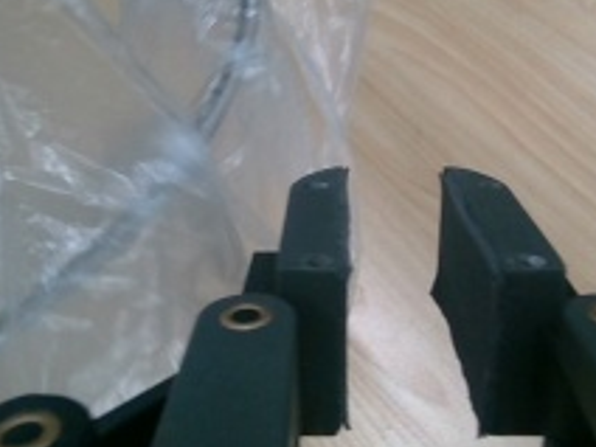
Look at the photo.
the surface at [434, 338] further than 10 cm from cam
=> yes
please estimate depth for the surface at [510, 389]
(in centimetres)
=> It's 7.9 cm away.
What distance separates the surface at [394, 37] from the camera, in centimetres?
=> I'd estimate 34.5 cm.
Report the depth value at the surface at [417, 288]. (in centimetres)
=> Somewhere near 24.8 cm.
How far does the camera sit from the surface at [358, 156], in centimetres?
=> About 29.4 cm.
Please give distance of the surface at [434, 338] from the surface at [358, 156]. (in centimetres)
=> Roughly 10.0 cm in a straight line.
